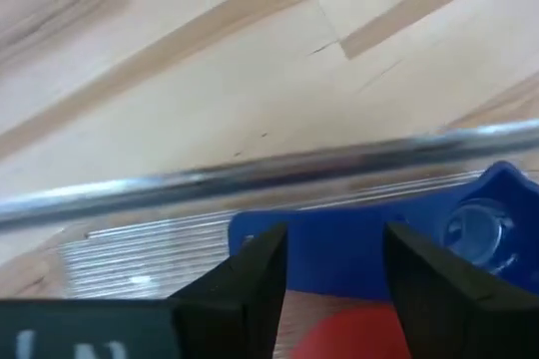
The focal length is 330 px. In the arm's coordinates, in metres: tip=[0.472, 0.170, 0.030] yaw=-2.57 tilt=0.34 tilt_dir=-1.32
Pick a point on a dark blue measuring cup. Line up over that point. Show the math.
Dark blue measuring cup: at (495, 218)
Going straight down, the gripper lands at: (331, 230)
Error right in the image ≈ 0.061 m
Error up in the image ≈ 0.004 m
Image right, in the arm's axes = (cos(yaw), sin(yaw)) = (cos(-2.57), sin(-2.57)) = (-0.841, -0.541)
Image up, in the arm's axes = (-sin(yaw), cos(yaw)) = (0.541, -0.841)
Move = error right × image right + error up × image up = 0.061 × (-0.841, -0.541) + 0.004 × (0.541, -0.841) = (-0.049, -0.036) m
Target = tip + move = (0.472, 0.170) + (-0.049, -0.036) = (0.423, 0.134) m
Length of the move = √((-0.049)² + (-0.036)²) = 0.061 m
Lined up before the move (within 0.02 m)? 0.061 ≥ 0.02, so no
